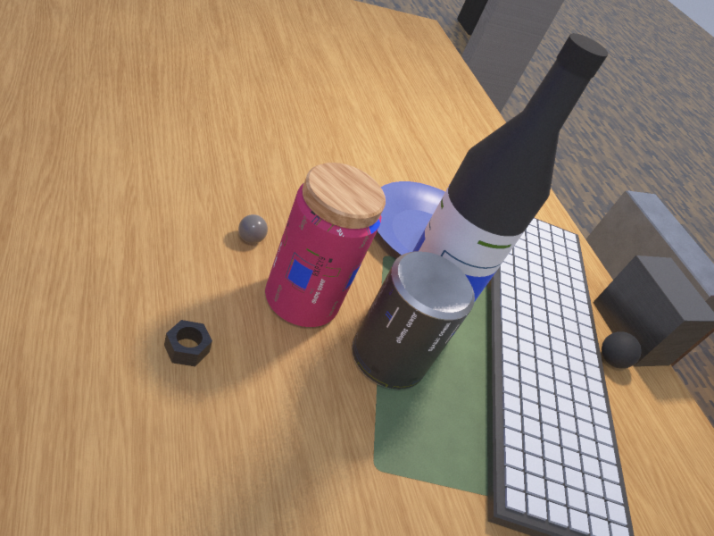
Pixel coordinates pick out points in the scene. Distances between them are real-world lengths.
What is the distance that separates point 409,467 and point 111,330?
0.268 meters

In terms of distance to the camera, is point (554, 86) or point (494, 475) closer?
point (554, 86)

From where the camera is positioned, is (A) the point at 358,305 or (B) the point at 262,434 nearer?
(B) the point at 262,434

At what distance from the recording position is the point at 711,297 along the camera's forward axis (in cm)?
165.4

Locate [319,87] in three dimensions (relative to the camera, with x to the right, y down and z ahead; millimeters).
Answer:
(-54, -265, 878)

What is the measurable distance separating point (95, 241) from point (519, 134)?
1.248 ft

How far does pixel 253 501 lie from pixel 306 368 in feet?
0.419

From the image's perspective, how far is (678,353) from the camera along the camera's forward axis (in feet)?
2.213

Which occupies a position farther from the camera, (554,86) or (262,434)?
(262,434)

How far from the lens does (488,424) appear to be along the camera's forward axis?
542 millimetres

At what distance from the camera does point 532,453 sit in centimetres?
52.1

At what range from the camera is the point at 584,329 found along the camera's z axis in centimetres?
66.2

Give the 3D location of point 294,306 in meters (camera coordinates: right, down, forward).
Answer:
(-0.056, 0.034, 0.532)

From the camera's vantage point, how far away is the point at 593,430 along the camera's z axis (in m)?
0.567

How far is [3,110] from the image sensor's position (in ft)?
2.046

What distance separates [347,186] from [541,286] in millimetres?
316

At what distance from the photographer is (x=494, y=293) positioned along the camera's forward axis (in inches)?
25.95
